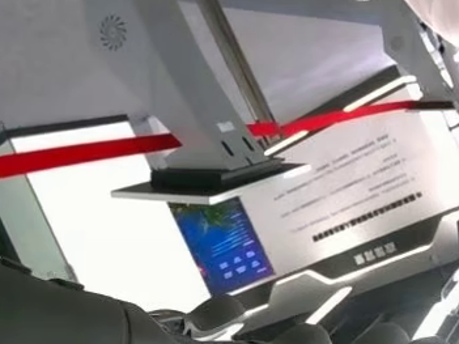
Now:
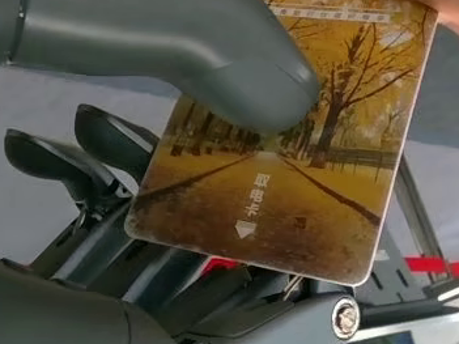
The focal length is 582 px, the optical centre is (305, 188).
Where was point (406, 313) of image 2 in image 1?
[255, 173]
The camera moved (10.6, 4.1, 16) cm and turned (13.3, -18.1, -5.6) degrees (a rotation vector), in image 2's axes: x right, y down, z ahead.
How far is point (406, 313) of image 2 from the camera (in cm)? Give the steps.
In image 1: (255, 173)
Lens distortion: small
Without the rotation = (255, 173) rotated by (-13.3, 18.1, 5.6) degrees = (438, 316)
Parallax in x = 438 − 406 = 32 px
Pixels from centre = 438 − 305 = 133 px
Depth = (focal length × move right − pixels from centre × move ahead) / parallax = (582 × 10.6 − 133 × 16) / 32 = (6169.2 − 2128) / 32 = 4041.2 / 32 = 126.3 cm
